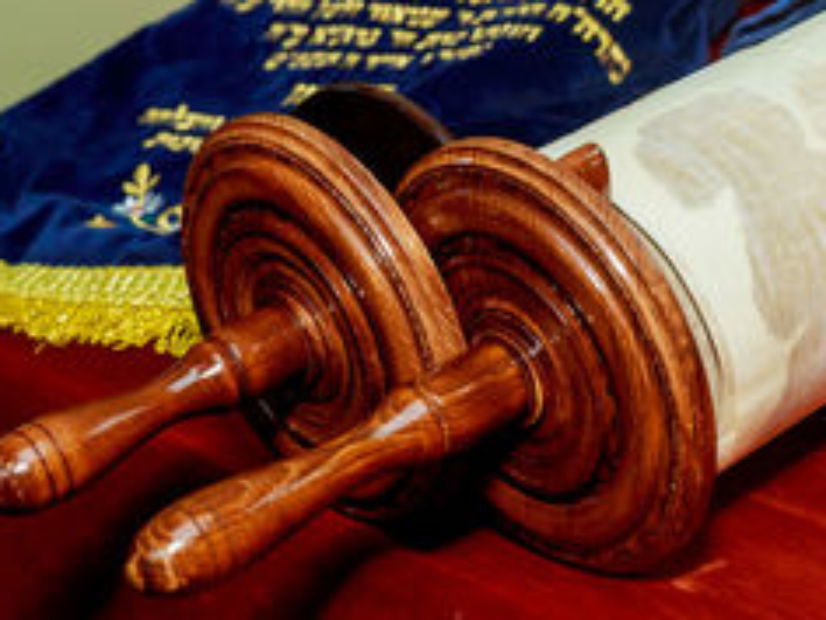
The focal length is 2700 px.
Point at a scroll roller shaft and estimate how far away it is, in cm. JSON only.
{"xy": [327, 471], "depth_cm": 87.1}
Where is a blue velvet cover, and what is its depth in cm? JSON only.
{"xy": [376, 22], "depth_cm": 138.9}
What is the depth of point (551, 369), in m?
0.918
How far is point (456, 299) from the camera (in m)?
0.950
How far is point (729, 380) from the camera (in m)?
0.938
